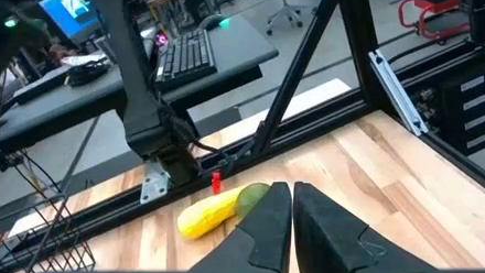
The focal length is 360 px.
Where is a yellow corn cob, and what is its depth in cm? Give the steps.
Position in the image: (209, 211)
Opposite edges: (179, 230), (238, 195)
Size in the image = √((238 - 179)² + (230 - 195)²) = 69 px
Real size ≈ 9.7 cm
Depth = focal length · real size / size in the image = 360 · 9.7 / 69 = 50.6 cm
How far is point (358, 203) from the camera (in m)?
0.46
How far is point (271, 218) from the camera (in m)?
0.08
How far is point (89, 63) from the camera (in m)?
0.99
